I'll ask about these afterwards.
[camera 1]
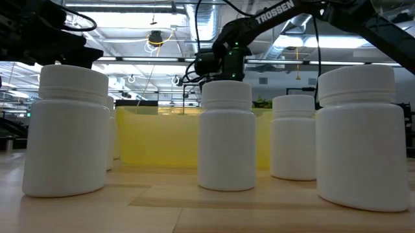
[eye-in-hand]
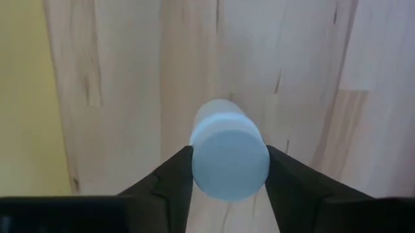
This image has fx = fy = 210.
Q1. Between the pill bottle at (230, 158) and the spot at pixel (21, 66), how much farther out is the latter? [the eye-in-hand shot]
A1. 5.8cm

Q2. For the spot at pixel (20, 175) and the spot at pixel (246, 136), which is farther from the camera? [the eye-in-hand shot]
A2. the spot at pixel (20, 175)

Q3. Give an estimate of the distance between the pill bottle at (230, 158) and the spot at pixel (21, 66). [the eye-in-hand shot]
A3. 16.6cm

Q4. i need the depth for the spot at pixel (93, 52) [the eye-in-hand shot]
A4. 14.9cm

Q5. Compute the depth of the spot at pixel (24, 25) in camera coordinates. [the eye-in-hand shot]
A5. 14.4cm

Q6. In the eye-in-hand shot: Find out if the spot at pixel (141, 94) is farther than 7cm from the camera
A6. yes

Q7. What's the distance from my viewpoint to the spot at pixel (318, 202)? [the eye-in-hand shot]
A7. 5.9cm

